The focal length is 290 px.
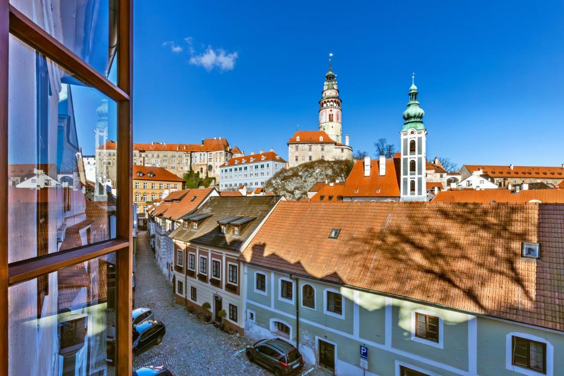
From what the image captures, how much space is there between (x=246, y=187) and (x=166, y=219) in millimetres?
50552

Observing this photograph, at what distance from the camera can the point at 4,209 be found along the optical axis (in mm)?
1115

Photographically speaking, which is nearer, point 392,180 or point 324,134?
point 392,180

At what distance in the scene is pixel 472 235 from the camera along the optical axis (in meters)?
10.2

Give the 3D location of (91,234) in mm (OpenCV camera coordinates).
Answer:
(-1365, 331, 2062)

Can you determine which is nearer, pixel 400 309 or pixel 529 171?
pixel 400 309

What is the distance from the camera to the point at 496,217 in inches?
407

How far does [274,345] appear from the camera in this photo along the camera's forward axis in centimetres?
1133

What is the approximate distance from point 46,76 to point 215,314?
54.0ft

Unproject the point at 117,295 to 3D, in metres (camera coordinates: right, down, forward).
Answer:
(-1.24, 0.81, 2.16)

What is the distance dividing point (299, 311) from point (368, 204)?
573 cm

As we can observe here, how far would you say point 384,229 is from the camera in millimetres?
12008

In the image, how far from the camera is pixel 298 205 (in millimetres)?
16266

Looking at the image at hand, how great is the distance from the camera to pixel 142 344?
1265cm

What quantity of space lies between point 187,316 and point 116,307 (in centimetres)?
1663

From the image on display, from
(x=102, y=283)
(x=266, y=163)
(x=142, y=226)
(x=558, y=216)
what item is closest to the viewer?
(x=102, y=283)

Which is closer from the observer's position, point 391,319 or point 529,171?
point 391,319

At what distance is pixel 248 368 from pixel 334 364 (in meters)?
3.40

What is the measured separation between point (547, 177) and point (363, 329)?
95636mm

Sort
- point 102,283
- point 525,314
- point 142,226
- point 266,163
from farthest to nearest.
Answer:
1. point 266,163
2. point 142,226
3. point 525,314
4. point 102,283

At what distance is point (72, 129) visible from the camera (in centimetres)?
201

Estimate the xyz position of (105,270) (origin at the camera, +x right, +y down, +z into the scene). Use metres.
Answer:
(-1.30, 0.61, 2.12)

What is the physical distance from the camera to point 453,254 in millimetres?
9930
